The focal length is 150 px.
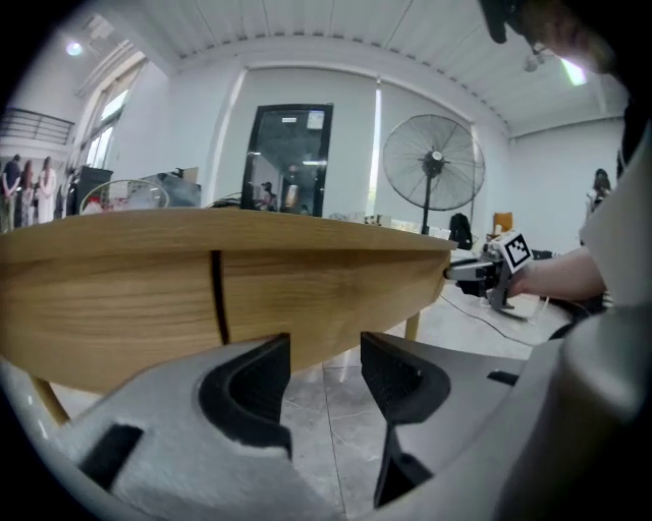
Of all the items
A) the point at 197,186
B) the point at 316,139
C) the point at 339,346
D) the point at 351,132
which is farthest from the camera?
the point at 351,132

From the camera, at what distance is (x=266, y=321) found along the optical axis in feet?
0.328

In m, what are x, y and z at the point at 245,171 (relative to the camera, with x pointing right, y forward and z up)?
(-0.376, 0.608, 0.405)

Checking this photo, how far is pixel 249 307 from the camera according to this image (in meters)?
0.086

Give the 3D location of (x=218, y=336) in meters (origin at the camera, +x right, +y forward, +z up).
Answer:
(-0.074, 0.086, -0.054)

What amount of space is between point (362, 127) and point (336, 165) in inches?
23.70

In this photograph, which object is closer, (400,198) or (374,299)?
(374,299)

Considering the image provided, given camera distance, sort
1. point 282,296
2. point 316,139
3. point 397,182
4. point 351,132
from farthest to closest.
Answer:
point 351,132 → point 397,182 → point 316,139 → point 282,296

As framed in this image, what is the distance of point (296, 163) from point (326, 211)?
1.029 metres

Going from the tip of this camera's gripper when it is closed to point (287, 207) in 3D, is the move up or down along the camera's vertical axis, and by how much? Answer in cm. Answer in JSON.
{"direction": "up", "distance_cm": 28.5}

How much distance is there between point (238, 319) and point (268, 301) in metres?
0.022

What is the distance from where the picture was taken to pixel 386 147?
934mm

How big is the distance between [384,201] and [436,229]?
85.1 cm

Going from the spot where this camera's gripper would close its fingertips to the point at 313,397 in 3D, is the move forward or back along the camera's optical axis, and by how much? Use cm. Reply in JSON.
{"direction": "forward", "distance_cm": 23.9}

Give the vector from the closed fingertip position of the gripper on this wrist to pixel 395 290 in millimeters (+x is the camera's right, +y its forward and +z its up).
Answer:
(76, 65, 14)

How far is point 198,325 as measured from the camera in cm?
7.2

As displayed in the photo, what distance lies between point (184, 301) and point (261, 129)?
84.7 centimetres

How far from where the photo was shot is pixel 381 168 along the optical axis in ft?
5.189

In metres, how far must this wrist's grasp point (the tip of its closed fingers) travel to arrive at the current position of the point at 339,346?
0.052

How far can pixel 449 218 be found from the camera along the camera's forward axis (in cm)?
179.7

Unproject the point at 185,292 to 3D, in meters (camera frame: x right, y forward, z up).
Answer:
(-0.076, 0.065, -0.018)

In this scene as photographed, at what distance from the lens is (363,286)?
13.7 centimetres

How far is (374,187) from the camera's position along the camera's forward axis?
5.323 ft

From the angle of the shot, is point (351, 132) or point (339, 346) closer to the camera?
point (339, 346)

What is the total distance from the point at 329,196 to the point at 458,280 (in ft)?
5.066

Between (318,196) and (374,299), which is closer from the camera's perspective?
(374,299)

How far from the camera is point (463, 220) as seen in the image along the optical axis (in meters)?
1.708
